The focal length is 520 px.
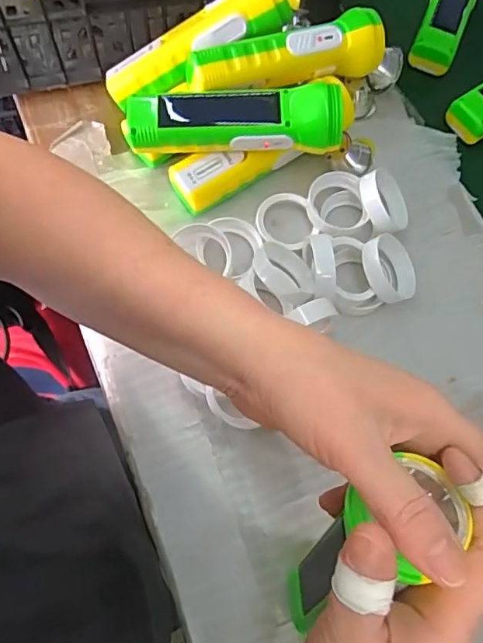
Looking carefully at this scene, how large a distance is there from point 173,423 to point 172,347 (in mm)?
132

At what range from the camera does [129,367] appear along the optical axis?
15.12 inches

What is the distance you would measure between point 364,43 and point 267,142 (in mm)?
114

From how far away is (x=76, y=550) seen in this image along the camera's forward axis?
212 millimetres

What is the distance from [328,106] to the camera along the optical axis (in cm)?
37.6

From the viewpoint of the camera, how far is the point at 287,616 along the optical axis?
0.333m

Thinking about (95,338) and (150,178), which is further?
(150,178)

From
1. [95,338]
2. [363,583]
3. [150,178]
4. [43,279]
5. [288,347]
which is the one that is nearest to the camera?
[363,583]

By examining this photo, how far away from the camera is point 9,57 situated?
46.4 cm

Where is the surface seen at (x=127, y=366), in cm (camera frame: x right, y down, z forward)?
(-8.3, 3.2, 38.5)

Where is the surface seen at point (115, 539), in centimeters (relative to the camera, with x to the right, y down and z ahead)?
(-5.6, 9.6, 23.3)

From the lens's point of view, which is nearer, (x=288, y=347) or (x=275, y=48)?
(x=288, y=347)

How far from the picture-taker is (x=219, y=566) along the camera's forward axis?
1.117 ft

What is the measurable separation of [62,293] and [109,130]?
239mm

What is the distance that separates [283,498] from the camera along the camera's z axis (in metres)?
0.360

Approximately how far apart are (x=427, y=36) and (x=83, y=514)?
18.95 inches

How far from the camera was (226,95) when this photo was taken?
1.288ft

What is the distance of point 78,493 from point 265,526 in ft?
0.547

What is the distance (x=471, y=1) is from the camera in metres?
0.486

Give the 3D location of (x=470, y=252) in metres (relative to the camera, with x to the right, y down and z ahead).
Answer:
(0.187, -0.056, 0.420)

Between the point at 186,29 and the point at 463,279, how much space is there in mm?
296

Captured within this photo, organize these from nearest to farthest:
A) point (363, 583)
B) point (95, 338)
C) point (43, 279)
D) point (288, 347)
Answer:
point (363, 583) → point (288, 347) → point (43, 279) → point (95, 338)

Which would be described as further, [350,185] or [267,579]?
[350,185]
